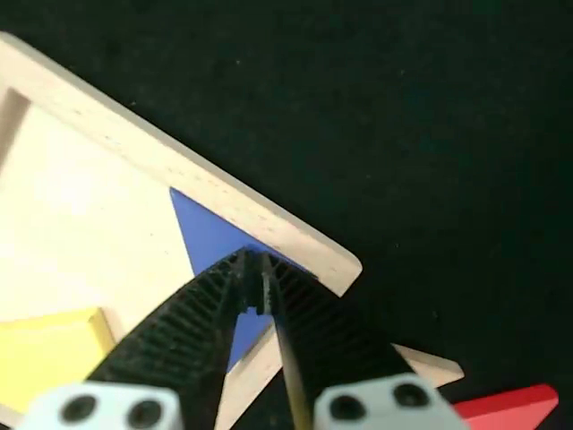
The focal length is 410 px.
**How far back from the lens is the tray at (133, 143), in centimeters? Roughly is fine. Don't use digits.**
Eleven centimetres

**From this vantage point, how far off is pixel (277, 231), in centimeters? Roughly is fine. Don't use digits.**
Twelve centimetres

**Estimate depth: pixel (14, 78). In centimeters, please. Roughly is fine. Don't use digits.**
Eleven centimetres

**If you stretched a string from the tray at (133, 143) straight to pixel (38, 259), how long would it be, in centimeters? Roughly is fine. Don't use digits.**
Five centimetres

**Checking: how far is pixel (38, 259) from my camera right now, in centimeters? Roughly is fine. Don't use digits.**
Thirteen centimetres

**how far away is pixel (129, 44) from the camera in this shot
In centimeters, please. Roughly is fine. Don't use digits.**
Eleven centimetres

